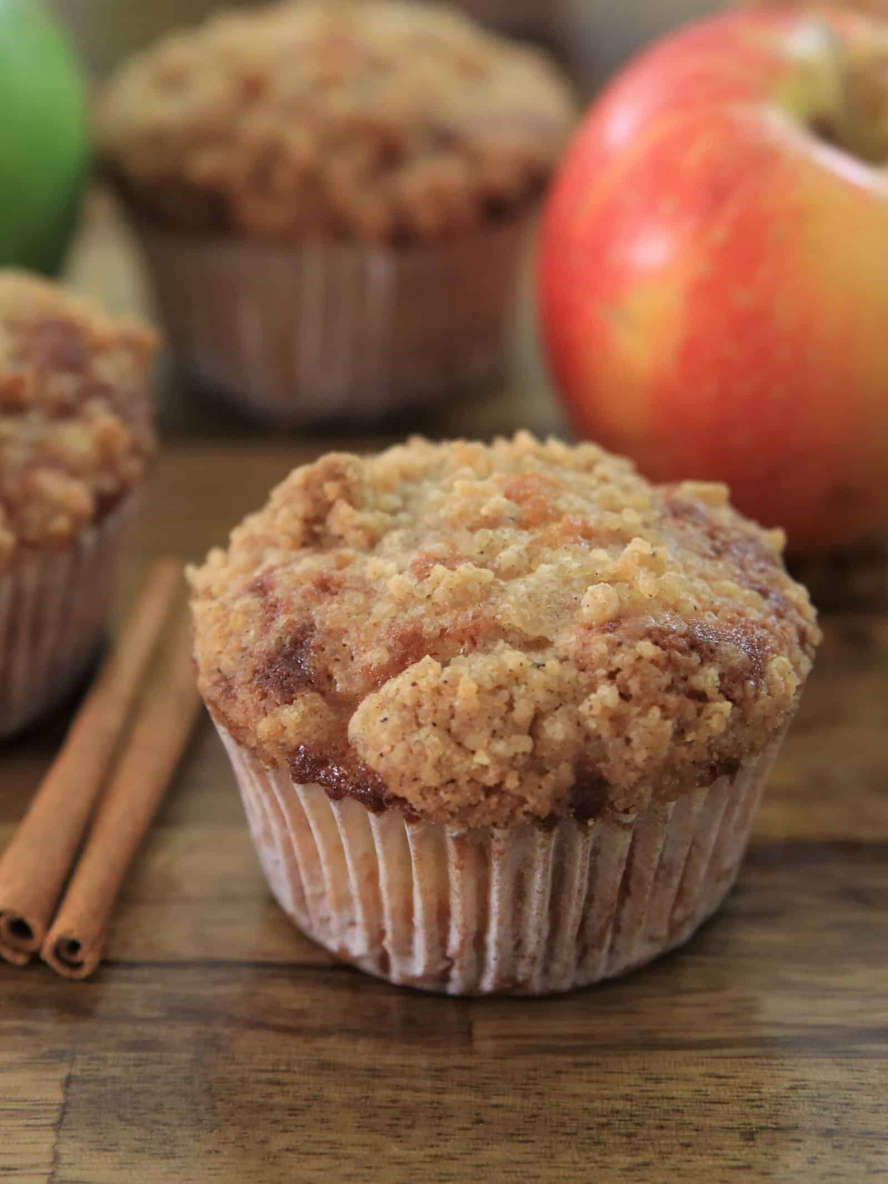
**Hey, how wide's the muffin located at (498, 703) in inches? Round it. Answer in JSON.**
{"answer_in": 3}

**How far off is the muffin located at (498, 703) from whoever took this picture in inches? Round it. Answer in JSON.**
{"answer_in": 9}

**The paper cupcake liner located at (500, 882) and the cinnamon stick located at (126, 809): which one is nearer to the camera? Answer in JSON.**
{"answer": "paper cupcake liner"}

